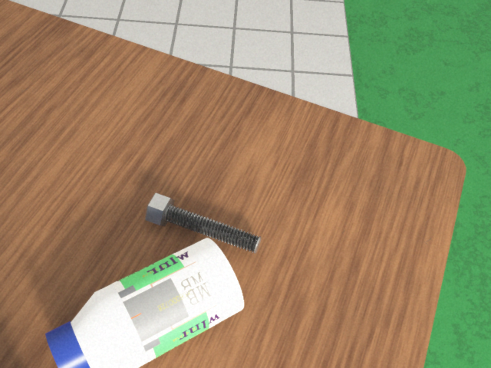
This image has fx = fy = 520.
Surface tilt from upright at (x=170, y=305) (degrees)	63 deg
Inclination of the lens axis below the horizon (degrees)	54 deg
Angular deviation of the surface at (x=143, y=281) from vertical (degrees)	69 deg
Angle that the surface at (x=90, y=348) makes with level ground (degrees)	41 deg
